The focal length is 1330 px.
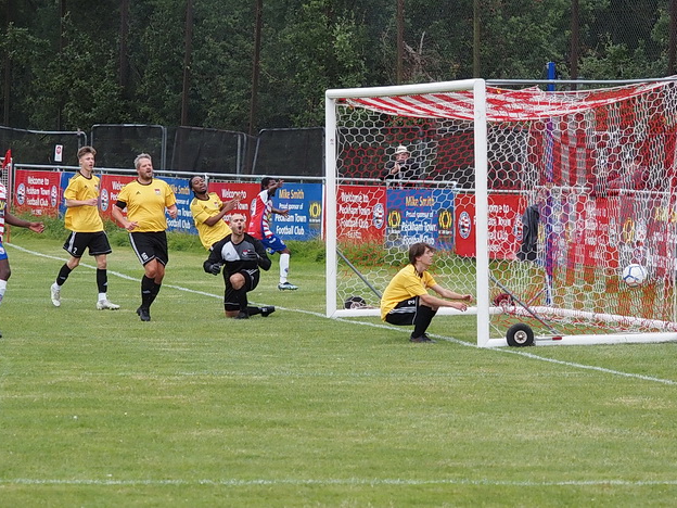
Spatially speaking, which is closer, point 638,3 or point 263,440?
point 263,440

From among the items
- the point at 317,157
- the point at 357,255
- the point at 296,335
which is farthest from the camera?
the point at 317,157

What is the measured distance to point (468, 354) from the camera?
12.5m

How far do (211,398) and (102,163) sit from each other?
30.0 metres

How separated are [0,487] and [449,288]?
12.0 metres

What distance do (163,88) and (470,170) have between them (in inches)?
1471

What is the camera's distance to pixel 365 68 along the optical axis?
4661cm

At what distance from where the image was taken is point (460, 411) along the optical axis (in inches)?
363

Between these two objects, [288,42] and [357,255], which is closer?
[357,255]

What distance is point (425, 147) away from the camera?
791 inches

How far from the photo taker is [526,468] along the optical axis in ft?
24.5

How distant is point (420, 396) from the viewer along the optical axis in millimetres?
9876

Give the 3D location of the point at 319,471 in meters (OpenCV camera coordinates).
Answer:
(-0.10, 1.20, 7.32)

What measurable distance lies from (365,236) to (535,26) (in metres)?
26.9

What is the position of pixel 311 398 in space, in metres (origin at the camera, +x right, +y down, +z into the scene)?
(-0.19, 1.06, 9.69)

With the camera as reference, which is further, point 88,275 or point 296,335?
point 88,275

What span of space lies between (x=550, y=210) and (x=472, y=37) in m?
31.3

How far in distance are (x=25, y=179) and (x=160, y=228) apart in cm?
2105

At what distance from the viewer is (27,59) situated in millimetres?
58602

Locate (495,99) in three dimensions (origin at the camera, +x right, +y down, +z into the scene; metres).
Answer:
(1.67, -1.64, 14.16)

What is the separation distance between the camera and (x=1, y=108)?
6211cm

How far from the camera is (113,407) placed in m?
9.24

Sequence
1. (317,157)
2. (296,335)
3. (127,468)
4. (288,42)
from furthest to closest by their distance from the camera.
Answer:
(288,42), (317,157), (296,335), (127,468)
